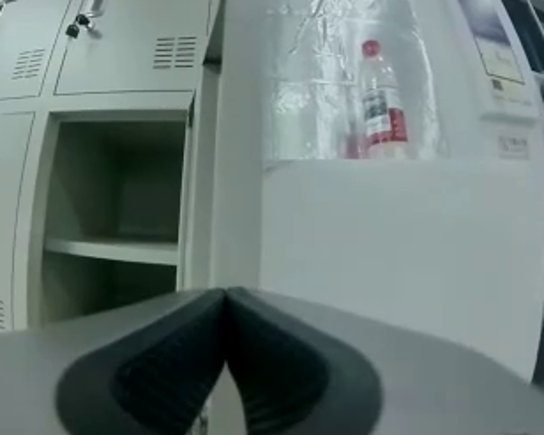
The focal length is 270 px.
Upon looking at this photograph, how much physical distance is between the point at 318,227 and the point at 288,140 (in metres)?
0.177

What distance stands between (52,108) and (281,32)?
0.435m

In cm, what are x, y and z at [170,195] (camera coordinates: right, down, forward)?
(-28.1, -5.5, 70.5)

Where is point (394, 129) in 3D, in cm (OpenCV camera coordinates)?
(18.9, -12.4, 37.9)

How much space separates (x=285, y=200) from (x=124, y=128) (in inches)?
14.67

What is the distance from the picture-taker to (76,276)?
45.8 cm

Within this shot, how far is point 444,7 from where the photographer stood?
0.934 metres

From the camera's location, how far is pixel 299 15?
1.422 ft

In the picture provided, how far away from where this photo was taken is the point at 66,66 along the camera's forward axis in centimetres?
31.2

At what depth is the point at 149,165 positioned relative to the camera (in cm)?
69.5

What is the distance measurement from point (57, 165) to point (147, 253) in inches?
8.65

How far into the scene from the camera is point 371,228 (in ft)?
0.989

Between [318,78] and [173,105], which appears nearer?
[173,105]

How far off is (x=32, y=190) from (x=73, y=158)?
12.0cm

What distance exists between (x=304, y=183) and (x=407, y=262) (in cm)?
15.2

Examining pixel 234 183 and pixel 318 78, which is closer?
pixel 234 183

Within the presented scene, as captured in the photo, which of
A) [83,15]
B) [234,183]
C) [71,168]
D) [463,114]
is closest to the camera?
[234,183]

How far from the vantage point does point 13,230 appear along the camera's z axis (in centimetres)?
30.2

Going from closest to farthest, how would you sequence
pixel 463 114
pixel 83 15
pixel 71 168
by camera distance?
pixel 83 15
pixel 71 168
pixel 463 114

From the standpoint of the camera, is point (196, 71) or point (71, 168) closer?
point (196, 71)

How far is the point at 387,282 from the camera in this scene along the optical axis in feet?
0.996

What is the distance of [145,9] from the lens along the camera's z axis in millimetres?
331

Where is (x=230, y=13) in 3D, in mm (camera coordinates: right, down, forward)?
(-18, -103, 108)
